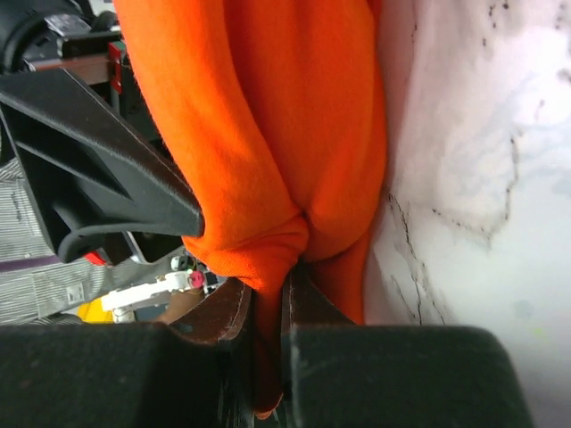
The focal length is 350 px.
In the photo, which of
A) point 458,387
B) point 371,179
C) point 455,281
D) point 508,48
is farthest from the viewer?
point 371,179

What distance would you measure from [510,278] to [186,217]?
0.269 ft

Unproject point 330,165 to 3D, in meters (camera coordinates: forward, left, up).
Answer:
(0.110, -0.013, 0.016)

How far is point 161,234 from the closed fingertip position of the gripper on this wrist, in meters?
0.13

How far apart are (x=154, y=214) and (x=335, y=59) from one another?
0.237ft

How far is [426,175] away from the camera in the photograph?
0.09 metres

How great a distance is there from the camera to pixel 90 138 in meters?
0.10

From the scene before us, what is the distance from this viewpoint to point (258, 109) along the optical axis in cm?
10.2

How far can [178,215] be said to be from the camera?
4.06 inches

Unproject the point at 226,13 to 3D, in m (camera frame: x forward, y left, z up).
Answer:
(0.088, 0.016, 0.051)

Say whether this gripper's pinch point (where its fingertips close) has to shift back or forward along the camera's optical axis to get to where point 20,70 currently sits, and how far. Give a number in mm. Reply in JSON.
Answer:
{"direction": "forward", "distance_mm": 21}

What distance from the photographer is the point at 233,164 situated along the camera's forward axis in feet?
0.33

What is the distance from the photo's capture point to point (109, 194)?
127 mm

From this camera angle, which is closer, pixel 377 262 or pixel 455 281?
pixel 455 281

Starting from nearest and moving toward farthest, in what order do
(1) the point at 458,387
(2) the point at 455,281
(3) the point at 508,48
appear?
(1) the point at 458,387 → (3) the point at 508,48 → (2) the point at 455,281

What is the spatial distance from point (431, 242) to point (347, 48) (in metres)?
0.06

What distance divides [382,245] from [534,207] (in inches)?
2.19

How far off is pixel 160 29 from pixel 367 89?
0.186 feet

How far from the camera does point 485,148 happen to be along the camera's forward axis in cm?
7.1

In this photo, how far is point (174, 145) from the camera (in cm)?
10.0

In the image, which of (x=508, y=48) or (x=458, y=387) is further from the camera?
(x=508, y=48)

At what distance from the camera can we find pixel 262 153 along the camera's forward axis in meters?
0.10

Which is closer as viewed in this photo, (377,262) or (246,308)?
(246,308)

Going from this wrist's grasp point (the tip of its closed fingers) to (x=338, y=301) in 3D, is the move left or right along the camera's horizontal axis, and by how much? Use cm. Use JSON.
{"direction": "right", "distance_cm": 2.6}

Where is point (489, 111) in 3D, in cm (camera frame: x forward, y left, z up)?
(6.8, -3.9, 2.0)

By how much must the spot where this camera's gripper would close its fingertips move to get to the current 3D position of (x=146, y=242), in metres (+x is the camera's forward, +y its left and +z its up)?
(0.088, 0.090, 0.002)

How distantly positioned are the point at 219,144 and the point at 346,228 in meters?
0.05
